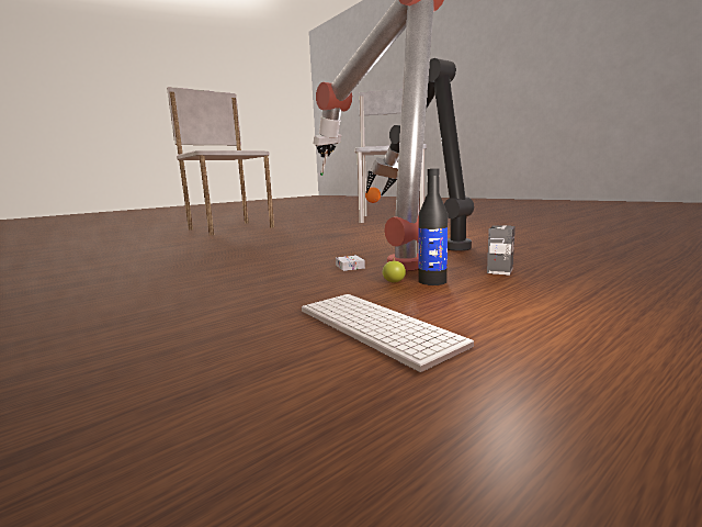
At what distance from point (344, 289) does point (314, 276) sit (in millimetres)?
179

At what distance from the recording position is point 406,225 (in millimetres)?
1130

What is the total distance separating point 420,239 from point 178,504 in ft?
2.581

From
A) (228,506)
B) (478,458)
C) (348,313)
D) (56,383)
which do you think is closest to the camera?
(228,506)

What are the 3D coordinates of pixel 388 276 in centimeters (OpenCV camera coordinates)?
(10.2, 3.4, 102.1)

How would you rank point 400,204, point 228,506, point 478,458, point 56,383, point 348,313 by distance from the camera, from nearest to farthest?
point 228,506 → point 478,458 → point 56,383 → point 348,313 → point 400,204

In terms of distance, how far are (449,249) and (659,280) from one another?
0.639 m

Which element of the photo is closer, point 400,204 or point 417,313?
point 417,313

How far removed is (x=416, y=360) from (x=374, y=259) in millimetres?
781

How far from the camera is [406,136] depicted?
1076 millimetres

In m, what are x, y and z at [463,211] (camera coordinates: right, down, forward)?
(0.416, -0.193, 1.397)

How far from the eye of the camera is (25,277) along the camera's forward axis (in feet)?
4.264

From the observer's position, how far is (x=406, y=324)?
708 mm

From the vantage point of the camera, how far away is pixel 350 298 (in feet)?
2.869

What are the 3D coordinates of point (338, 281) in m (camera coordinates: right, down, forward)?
(-0.036, 0.052, 1.079)

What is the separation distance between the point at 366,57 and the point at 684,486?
1193mm

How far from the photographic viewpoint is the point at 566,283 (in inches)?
38.12

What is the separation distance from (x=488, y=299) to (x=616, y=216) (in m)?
1.806

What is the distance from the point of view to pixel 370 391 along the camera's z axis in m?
0.524

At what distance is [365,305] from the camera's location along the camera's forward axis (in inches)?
32.48

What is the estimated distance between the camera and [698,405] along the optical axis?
463 mm

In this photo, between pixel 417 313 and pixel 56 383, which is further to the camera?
pixel 417 313

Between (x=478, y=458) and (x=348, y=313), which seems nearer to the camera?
(x=478, y=458)
